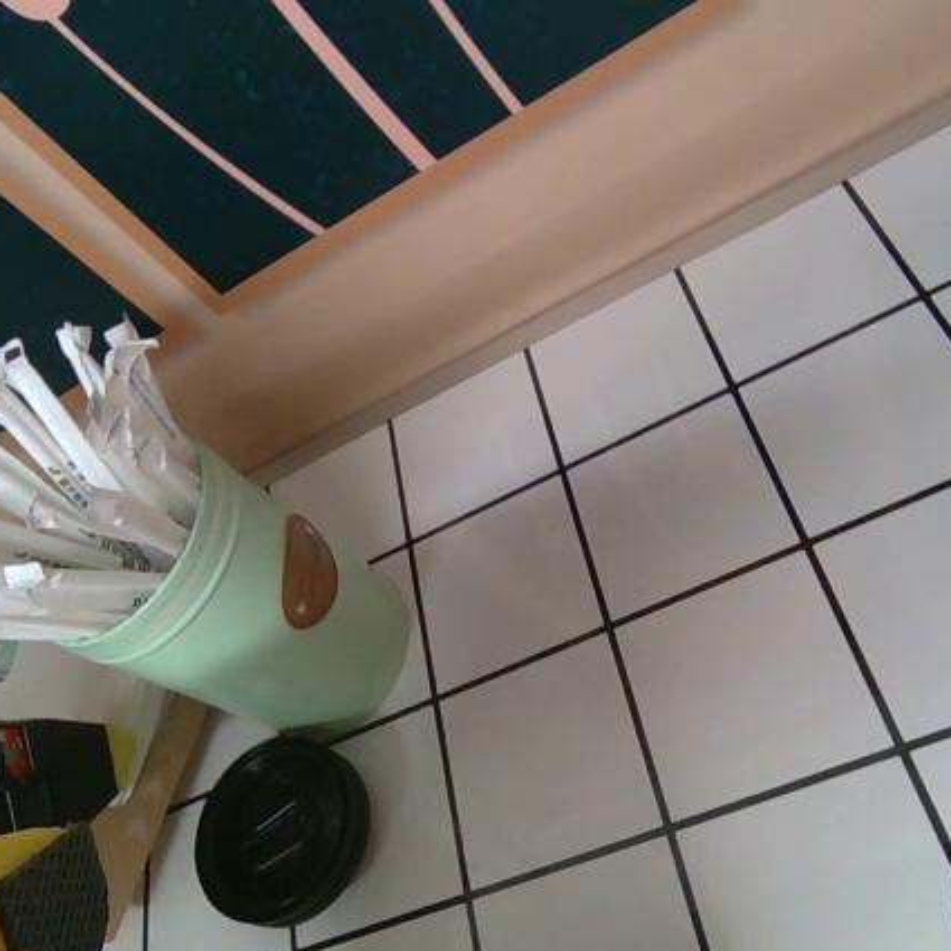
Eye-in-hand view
approach-axis distance from the jaw tips to the black lid at pixel [280, 840]: 26.1 cm.
distance, fingertips to the mint green holder at pixel [211, 636]: 31.2 cm.
the black lid at pixel [280, 840] lateral displacement from the fingertips: Left: 11.6 cm.
